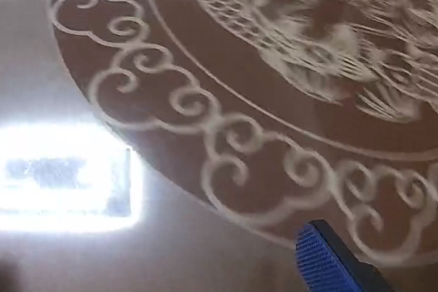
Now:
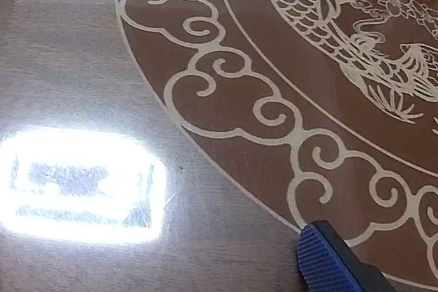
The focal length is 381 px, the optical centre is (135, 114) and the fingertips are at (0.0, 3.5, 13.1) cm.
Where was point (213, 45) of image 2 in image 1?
[136, 43]
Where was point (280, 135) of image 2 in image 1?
[196, 123]
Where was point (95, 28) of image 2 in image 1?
[30, 33]
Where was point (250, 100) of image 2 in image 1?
[168, 92]
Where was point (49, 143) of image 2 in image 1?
out of view
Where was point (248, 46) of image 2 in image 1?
[170, 41]
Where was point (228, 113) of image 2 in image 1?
[147, 106]
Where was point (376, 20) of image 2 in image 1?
[303, 4]
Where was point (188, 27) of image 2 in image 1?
[113, 27]
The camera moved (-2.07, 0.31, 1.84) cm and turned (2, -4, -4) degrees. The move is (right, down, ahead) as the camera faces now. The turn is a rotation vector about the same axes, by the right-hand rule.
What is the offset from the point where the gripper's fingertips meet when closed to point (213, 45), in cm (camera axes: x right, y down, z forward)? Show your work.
Same point in image 1: (136, 43)
Lens distortion: small
With the camera's turn undone = (136, 43) rotated by (-2, 4, 4) degrees = (167, 58)
Disparity in x = 167 − 213 = -46 px
Pixels from centre = 167 − 135 = 32 px
Depth = (focal length × move right − pixels from centre × move ahead) / disparity = (381 × (-2.07) − 32 × 1.84) / (-46) = (-788.67 − 58.88) / (-46) = -847.55 / (-46) = 18.4 cm
Right of the camera = (x − centre x) × depth / focal length = (213 − 135) × 18.4 / 381 = 3.8 cm
Down from the camera = (y − centre y) × depth / focal length = (45 − 114) × 18.4 / 381 = -3.3 cm
From the fingertips = (right, down, depth) − fingertips = (3.8, -3.3, 18.4) − (0.0, 3.5, 13.1) = (3.8, -6.8, 5.3) cm
Between the fingers? no
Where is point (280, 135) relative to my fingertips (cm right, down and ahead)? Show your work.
Same point in image 1: (196, 123)
Lens distortion: too large to triangulate
Estimated depth ≈ 14.7 cm
Right of the camera ≈ 5.9 cm
Down from the camera ≈ 0.9 cm
From the fingertips = (right, down, depth) − fingertips = (5.9, 0.9, 14.7) − (0.0, 3.5, 13.1) = (5.9, -2.6, 1.6) cm
Between the fingers? no
